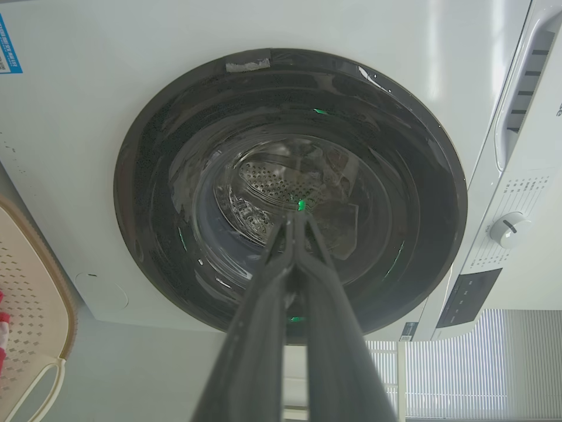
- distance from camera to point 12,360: 43.8 cm
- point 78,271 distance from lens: 56.9 cm
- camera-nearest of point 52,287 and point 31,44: Point 31,44
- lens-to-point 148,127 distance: 36.3 cm
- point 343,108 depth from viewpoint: 31.7 cm
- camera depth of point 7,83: 38.6 cm
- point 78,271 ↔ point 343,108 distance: 57.3 cm
